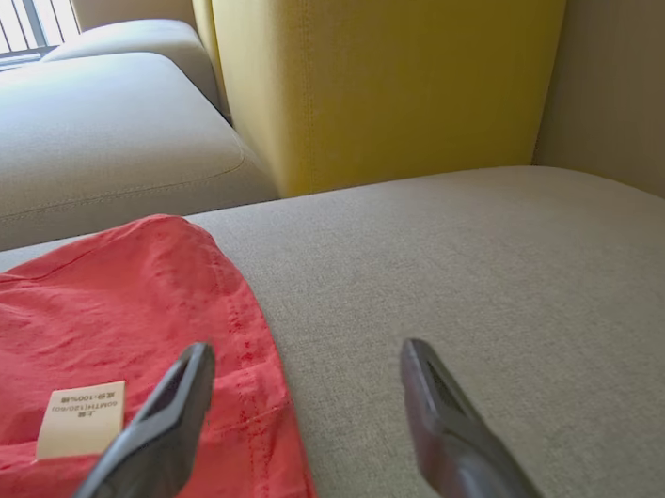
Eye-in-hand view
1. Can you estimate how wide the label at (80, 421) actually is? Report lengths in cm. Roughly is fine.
3 cm
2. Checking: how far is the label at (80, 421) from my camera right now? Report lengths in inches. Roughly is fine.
6 in
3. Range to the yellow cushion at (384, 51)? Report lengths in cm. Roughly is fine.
46 cm
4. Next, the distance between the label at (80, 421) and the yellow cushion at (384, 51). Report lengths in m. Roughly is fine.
0.45 m
